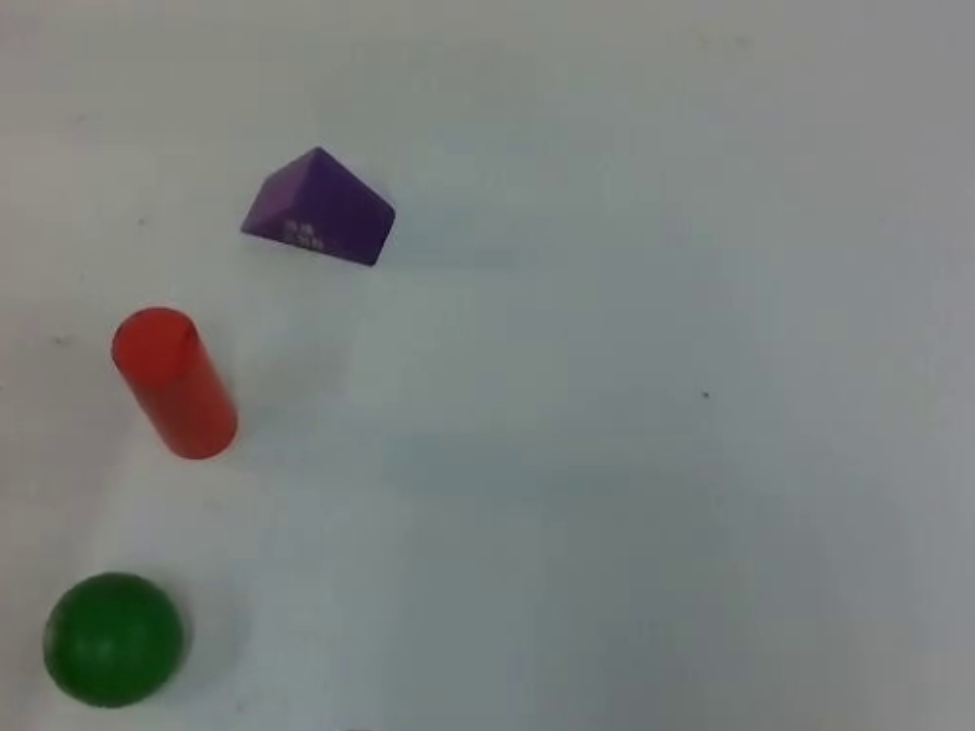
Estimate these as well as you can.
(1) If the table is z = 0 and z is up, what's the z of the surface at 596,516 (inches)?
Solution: About 0.0 inches
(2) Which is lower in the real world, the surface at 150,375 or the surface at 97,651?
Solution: The surface at 97,651
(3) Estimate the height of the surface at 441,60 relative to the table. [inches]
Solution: About 0.0 inches
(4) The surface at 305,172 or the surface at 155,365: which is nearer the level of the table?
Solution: The surface at 305,172
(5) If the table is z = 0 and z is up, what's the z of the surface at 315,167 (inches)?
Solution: About 1.3 inches
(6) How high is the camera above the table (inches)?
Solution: About 15.4 inches
